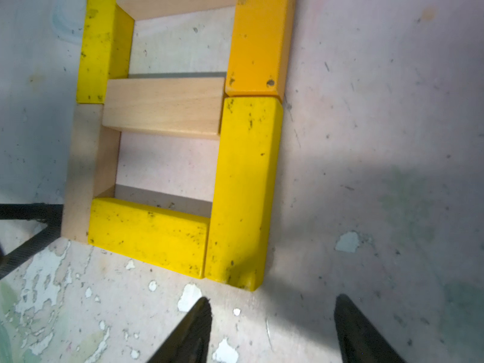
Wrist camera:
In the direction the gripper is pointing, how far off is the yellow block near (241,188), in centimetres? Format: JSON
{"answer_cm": 3.1}
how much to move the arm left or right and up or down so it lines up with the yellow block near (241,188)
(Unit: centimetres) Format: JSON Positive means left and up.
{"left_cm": 1.4, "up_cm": 4.1}
